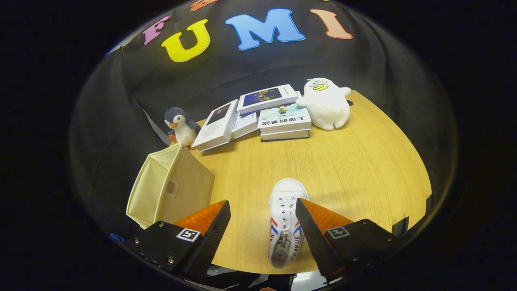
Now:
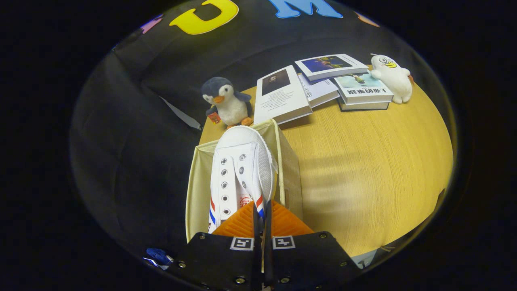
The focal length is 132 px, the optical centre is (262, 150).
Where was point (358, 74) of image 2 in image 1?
[285, 105]
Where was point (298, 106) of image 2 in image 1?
[217, 136]
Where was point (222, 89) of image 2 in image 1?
[176, 118]
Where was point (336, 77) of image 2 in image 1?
[262, 110]
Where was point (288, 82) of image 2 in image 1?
[224, 115]
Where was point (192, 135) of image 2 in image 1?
hidden
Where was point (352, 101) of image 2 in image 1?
[266, 132]
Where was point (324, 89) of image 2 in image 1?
[247, 121]
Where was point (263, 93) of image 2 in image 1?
[208, 123]
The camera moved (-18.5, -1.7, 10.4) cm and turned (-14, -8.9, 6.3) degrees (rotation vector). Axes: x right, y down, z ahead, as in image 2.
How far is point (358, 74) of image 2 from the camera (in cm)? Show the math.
Same point in image 1: (285, 105)
Lens distortion: too large to triangulate
Depth: about 27.8 cm
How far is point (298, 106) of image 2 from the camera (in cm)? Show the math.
Same point in image 1: (217, 136)
Lens distortion: too large to triangulate
Depth: about 30.8 cm
